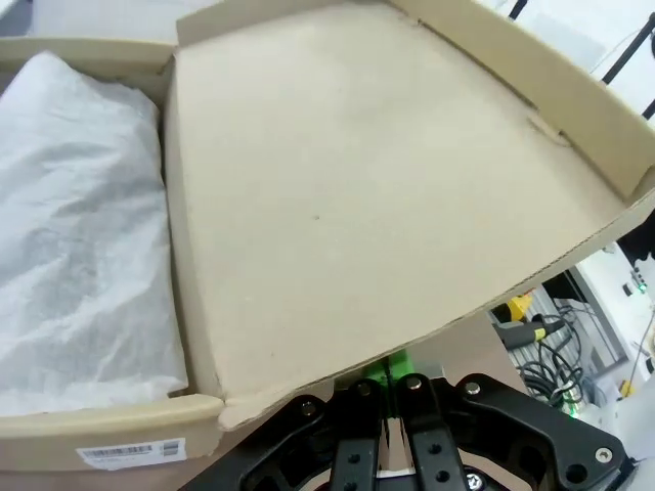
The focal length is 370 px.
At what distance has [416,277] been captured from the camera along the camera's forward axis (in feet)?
0.460

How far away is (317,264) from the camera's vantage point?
15.3cm

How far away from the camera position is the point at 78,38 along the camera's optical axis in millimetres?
240

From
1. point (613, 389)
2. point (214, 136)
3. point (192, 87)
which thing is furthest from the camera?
point (613, 389)

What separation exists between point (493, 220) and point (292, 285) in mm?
88

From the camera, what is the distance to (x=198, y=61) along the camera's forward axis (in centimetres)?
27.1

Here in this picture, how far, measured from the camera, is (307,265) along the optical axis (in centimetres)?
15.4

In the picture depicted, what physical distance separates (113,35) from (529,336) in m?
0.847

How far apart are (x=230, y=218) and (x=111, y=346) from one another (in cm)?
9.1

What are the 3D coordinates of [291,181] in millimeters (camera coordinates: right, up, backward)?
(-19, 34, -178)

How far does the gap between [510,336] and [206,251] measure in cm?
59.7

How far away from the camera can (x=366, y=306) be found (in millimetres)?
139

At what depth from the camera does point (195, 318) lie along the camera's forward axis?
167mm

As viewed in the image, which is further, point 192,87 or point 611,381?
point 611,381

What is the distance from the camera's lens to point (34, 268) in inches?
6.07

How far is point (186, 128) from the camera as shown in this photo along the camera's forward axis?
21.9 cm

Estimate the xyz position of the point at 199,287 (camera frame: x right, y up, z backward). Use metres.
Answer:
(-0.059, -0.016, -0.159)

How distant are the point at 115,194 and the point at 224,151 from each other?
93 mm

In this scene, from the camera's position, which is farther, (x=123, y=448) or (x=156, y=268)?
(x=156, y=268)

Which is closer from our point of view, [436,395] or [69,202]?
[436,395]

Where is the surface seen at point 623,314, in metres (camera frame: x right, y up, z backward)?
(0.805, -0.173, -0.784)

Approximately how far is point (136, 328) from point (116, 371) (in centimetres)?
2.8

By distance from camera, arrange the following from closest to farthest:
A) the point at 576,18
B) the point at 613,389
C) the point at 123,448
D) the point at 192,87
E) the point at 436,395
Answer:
the point at 436,395 → the point at 123,448 → the point at 192,87 → the point at 613,389 → the point at 576,18
